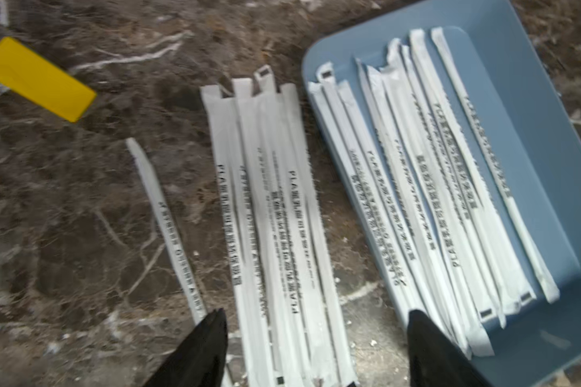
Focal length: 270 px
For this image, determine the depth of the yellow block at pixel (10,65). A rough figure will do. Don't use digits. Nineteen centimetres.
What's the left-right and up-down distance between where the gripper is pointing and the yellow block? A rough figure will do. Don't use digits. Twenty-one centimetres to the left; six centimetres up.
